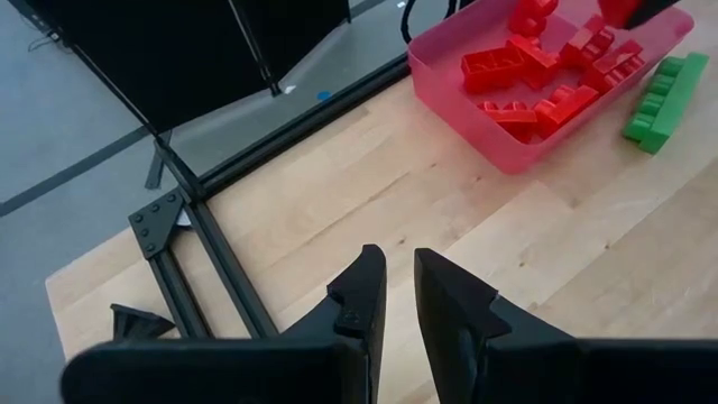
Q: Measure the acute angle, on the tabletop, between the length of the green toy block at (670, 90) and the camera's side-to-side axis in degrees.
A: 55
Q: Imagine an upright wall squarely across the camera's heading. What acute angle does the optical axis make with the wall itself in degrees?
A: 27
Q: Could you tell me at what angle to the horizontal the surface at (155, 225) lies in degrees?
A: 3
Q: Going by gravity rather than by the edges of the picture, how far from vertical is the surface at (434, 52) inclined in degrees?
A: 10
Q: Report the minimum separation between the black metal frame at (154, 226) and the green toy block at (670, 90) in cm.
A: 25.1
